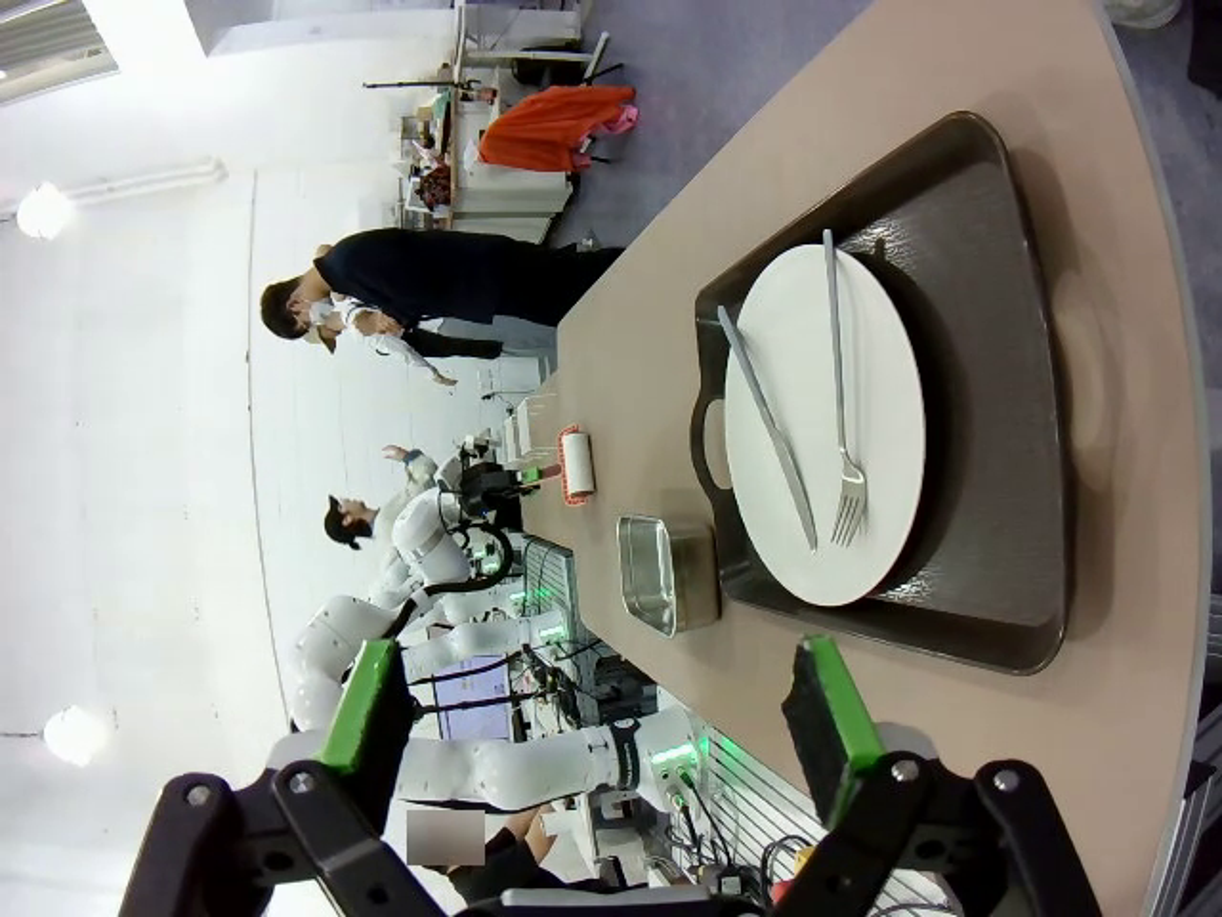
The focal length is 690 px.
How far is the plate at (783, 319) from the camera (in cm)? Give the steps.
Real size ≈ 23.5 cm
Edge pixels: (825, 276), (825, 604)
Apparent size = 604 - 276 = 328 px
Distance = focal length * real size / apparent size = 690 * 23.5 / 328 = 49.4 cm
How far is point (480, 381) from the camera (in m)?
4.150
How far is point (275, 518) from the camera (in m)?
3.749
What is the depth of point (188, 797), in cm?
8.1
